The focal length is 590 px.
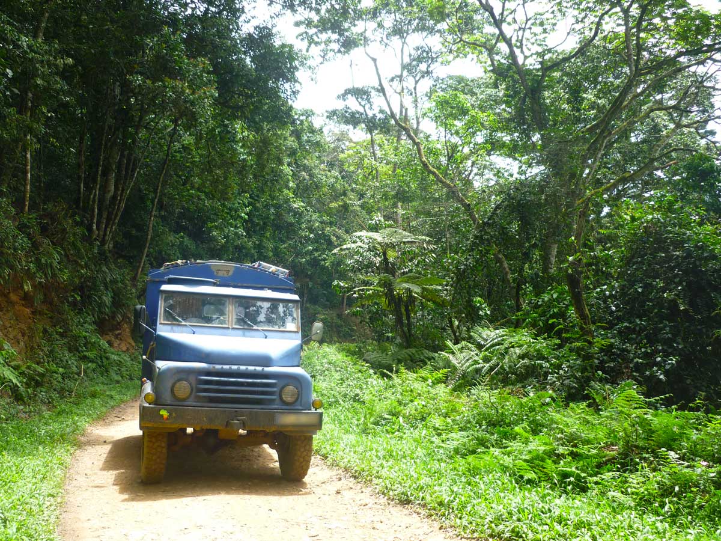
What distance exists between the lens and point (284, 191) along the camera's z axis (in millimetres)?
27594

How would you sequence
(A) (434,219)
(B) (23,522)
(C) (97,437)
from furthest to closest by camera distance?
1. (A) (434,219)
2. (C) (97,437)
3. (B) (23,522)

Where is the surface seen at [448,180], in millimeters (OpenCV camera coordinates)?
(3496, -3591, 23281)

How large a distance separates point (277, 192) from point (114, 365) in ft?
35.7

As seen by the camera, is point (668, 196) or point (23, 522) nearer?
point (23, 522)

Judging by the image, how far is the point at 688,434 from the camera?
20.0 ft

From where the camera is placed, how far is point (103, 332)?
1916 centimetres

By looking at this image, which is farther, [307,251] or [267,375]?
[307,251]

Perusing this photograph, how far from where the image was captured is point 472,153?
22.9 metres

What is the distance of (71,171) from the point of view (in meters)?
19.9

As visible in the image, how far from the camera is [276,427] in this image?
22.4 feet

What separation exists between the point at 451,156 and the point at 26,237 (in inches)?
608

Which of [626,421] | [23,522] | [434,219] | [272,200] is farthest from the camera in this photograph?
[272,200]

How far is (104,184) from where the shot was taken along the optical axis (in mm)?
18719

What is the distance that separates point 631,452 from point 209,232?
2490 centimetres

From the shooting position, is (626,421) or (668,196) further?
(668,196)

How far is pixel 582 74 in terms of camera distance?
18.3 metres

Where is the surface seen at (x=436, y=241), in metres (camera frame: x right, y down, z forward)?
(2.81, -1.05, 21.64)

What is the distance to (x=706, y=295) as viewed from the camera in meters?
9.75

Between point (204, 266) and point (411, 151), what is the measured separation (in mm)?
17506

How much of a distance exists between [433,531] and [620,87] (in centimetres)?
1735

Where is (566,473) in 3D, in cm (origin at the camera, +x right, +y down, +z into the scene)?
(218, 215, 619)

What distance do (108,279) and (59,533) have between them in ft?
47.6
